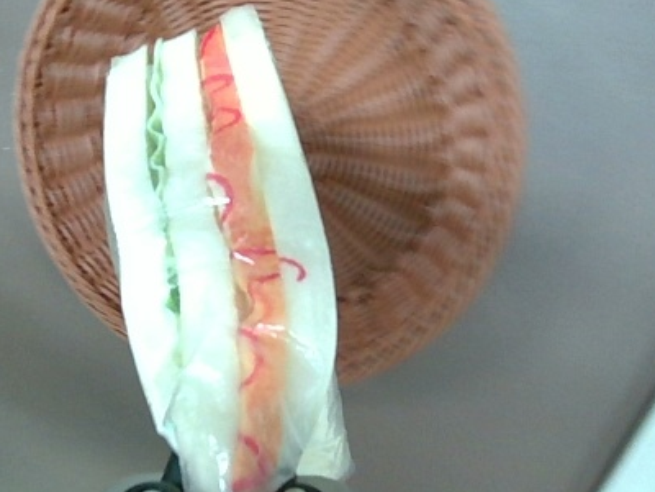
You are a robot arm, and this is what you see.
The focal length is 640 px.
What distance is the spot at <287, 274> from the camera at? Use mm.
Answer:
around 140 mm
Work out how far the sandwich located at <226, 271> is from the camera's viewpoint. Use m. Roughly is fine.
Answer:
around 0.14 m
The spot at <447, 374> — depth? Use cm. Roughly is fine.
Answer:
around 44 cm
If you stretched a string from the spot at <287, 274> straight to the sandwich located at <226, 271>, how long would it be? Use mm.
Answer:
around 13 mm
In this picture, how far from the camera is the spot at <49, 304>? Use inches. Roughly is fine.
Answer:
around 18 in
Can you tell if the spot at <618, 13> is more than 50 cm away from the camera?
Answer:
no
